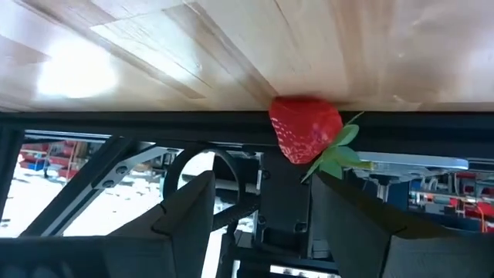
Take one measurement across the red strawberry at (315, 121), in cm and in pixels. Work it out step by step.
Real size ≈ 3.0 cm
Edges: (277, 135), (339, 114)
Size in pixels = sqrt((339 - 277)^2 + (135 - 114)^2) = 65 px
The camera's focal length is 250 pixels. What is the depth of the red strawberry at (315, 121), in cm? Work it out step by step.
Depth = focal length * real size / size in pixels = 250 * 3.0 / 65 = 11.5 cm
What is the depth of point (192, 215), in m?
0.068
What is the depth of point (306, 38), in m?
0.073
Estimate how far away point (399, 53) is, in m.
0.074
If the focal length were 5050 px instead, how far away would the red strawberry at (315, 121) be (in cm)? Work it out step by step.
Depth = focal length * real size / size in pixels = 5050 * 3.0 / 65 = 233.1 cm
